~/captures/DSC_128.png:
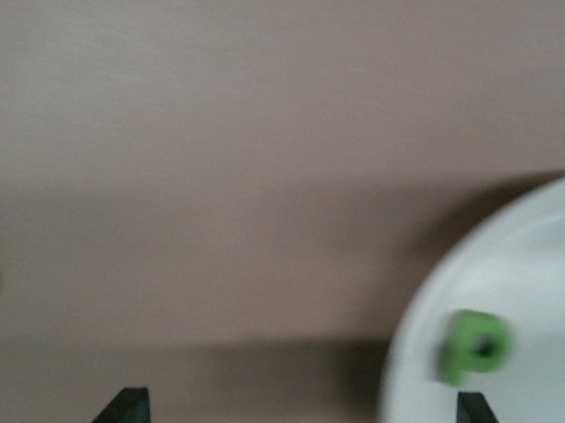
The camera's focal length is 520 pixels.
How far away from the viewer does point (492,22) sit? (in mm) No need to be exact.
194 mm
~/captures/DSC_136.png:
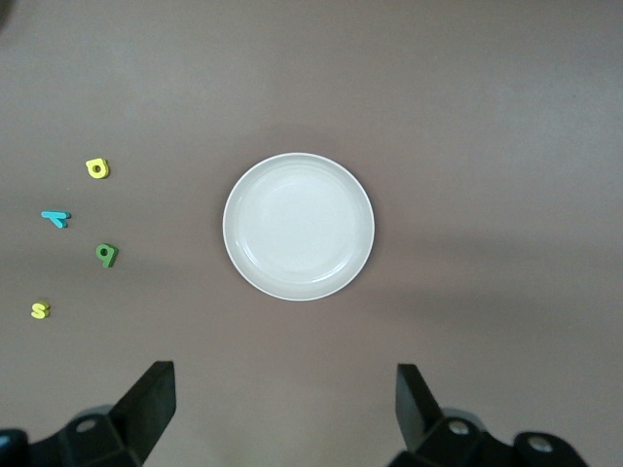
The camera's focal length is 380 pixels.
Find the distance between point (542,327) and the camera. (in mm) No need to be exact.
536 mm
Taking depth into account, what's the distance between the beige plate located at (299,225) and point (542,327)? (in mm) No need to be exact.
377 mm
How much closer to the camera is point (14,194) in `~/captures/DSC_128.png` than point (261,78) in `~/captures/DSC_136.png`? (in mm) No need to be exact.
245 mm
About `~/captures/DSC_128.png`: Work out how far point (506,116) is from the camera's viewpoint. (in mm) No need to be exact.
199 mm
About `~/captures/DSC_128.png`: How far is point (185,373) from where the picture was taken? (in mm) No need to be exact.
234 mm
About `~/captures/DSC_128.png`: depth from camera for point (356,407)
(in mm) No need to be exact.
227 mm
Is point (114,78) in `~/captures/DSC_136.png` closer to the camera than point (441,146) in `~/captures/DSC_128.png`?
no
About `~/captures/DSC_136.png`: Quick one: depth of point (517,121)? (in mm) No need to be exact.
475 mm
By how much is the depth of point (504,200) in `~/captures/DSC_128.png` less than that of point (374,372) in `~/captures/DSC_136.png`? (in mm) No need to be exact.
360 mm
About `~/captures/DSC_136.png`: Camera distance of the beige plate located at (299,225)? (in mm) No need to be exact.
511 mm
